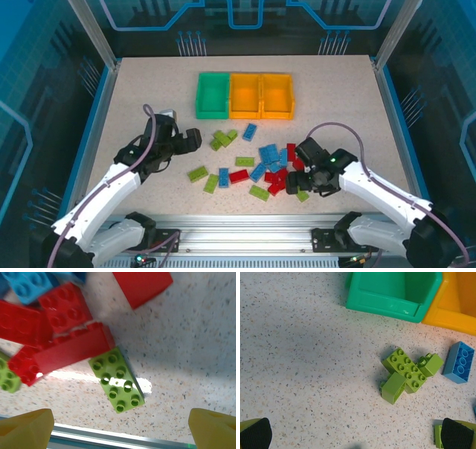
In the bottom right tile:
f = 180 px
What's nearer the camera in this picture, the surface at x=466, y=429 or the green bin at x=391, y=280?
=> The surface at x=466, y=429
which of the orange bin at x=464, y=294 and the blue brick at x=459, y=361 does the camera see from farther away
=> The orange bin
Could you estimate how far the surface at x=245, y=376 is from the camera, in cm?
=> Approx. 21.5 centimeters
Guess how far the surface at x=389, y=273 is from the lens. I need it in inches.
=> Approx. 12.8 inches
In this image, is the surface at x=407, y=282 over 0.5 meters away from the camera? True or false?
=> False
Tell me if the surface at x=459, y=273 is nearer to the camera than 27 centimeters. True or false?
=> False
